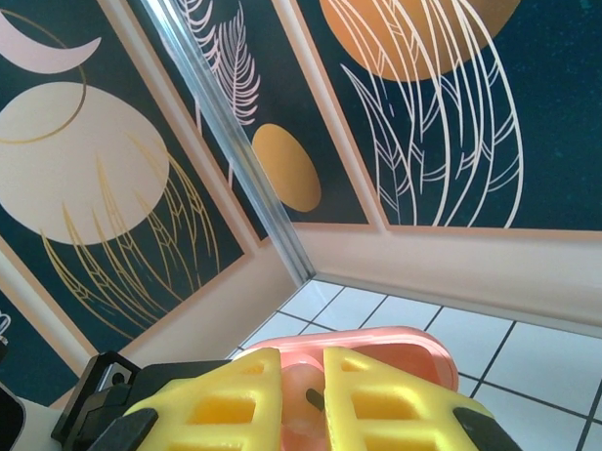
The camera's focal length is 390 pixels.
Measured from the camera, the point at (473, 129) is 41.7cm away.
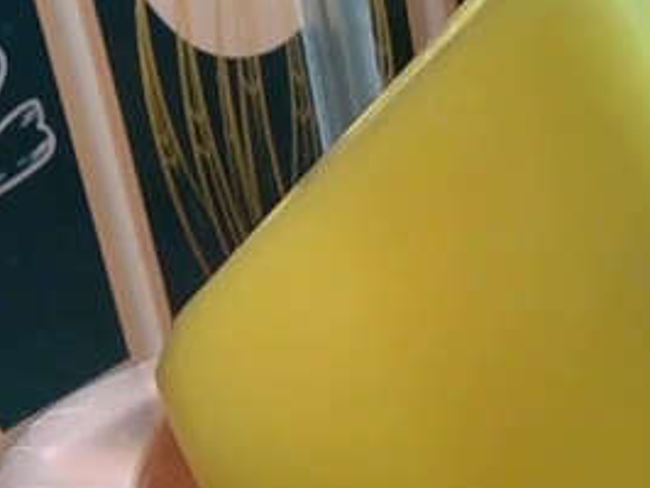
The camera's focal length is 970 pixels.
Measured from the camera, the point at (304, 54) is 77.9cm away.
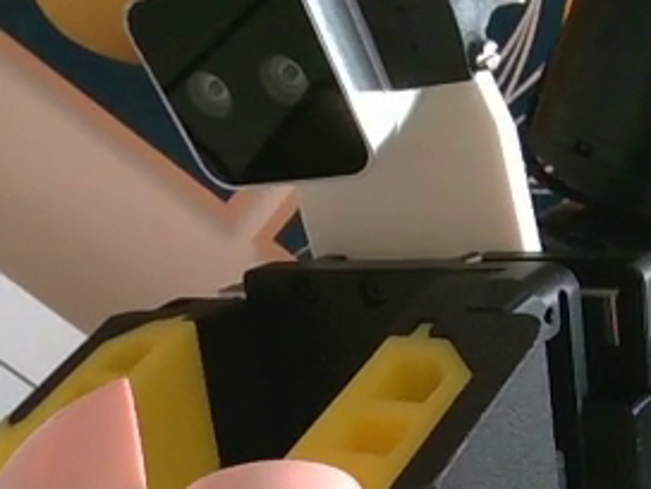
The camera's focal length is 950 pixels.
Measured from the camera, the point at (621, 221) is 23.6cm away.
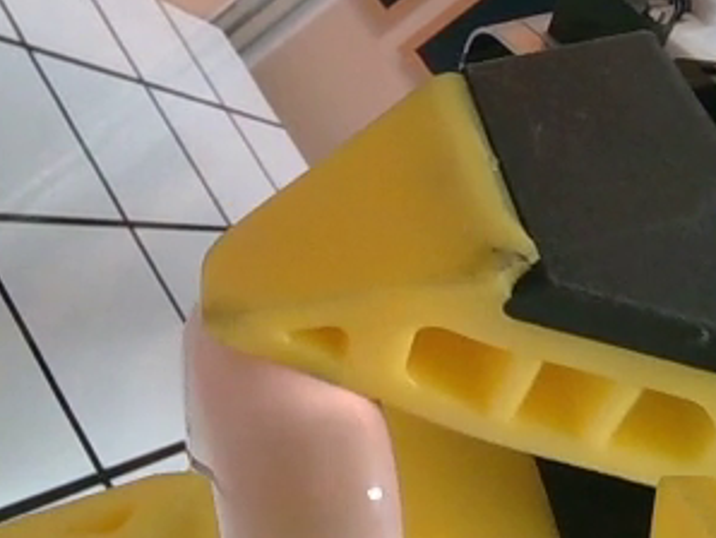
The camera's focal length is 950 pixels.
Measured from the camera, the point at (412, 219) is 10.1cm away.
